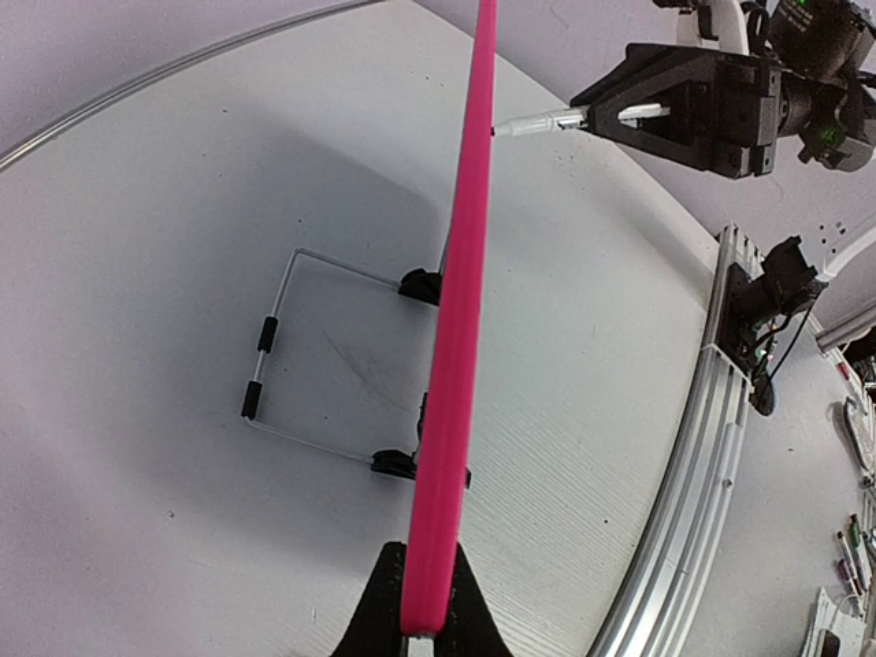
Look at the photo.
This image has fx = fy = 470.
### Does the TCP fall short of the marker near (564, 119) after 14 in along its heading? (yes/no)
no

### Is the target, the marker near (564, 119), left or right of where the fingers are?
right

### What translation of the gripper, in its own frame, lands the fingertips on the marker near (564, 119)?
right: 2.5 in, then up: 3.4 in, then forward: 6.1 in

